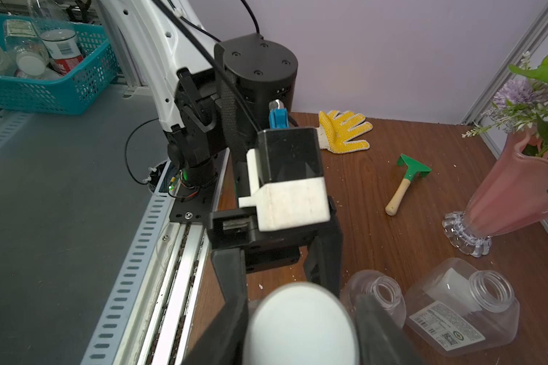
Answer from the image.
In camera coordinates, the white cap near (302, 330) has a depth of 7.6 centimetres.
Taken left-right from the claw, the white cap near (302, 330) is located 0.3 centimetres to the right.
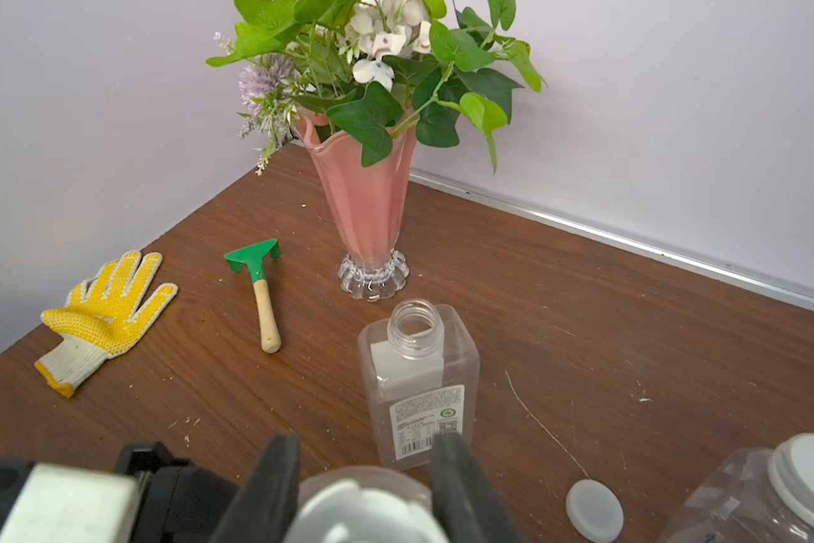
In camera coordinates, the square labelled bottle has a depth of 31.9 centimetres.
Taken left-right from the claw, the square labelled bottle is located 5.3 centimetres to the right.
